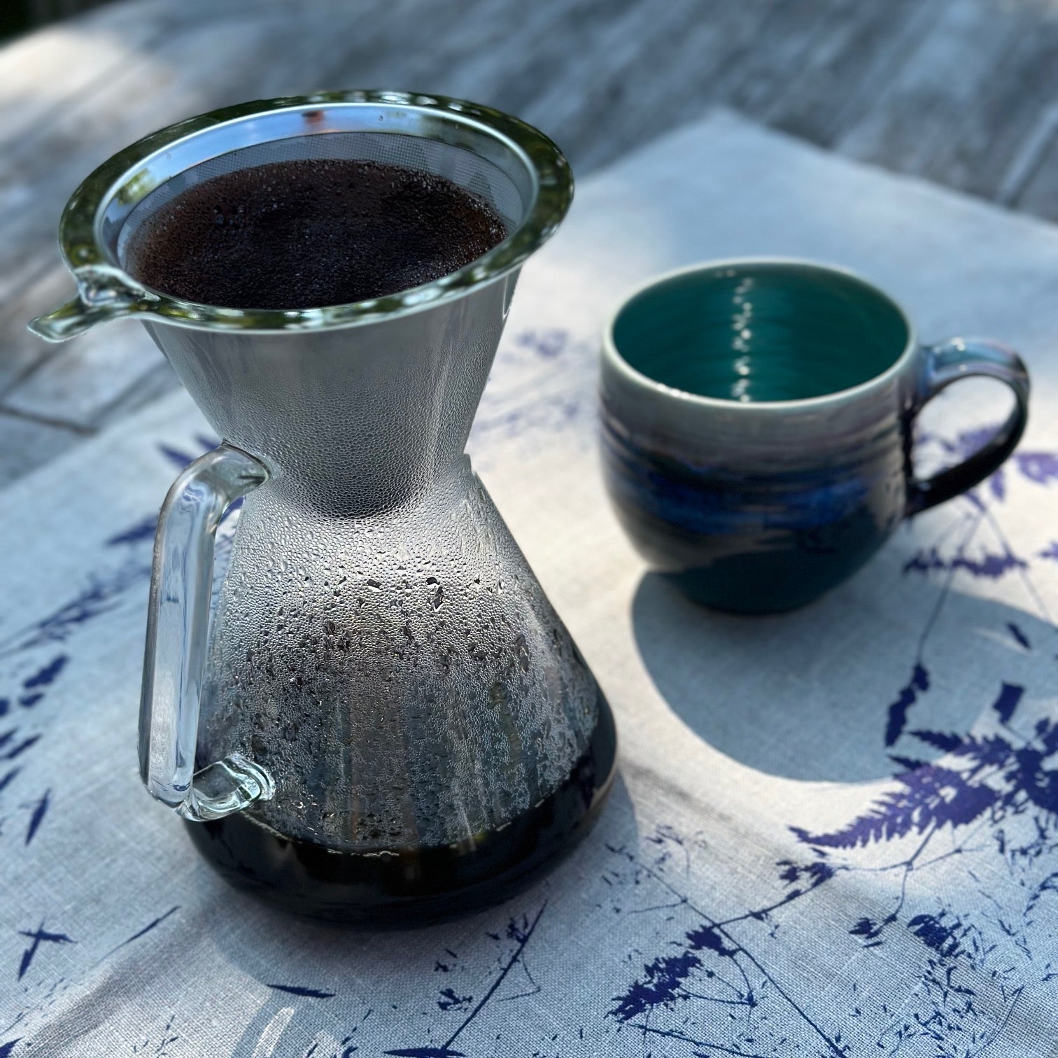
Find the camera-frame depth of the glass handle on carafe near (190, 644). Close to 48.7 centimetres.
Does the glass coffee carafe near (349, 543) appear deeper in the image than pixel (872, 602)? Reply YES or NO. NO.
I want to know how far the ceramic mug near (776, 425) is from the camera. About 57.7 centimetres.
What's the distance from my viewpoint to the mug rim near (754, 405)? The depth is 57.7 centimetres.
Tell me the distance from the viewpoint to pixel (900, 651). Maybe 62.9 centimetres.
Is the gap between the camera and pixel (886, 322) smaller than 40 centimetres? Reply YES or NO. NO.
